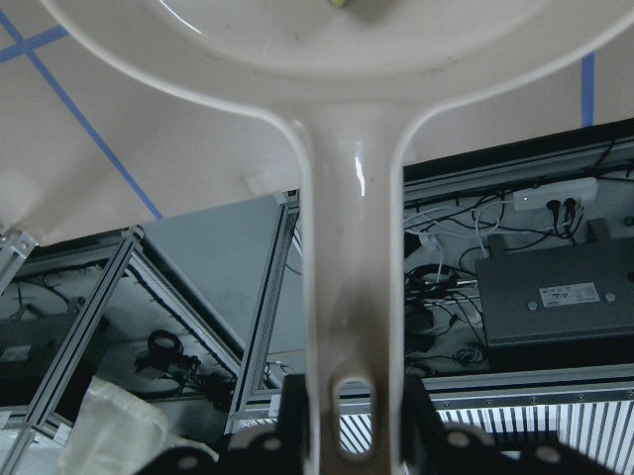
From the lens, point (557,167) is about 123.8 cm away.
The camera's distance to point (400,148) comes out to 13.0 cm.
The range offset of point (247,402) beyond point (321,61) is 86.5 cm.
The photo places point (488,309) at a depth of 128.7 cm.
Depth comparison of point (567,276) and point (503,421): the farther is point (567,276).
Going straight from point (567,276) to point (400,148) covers 132.7 cm.
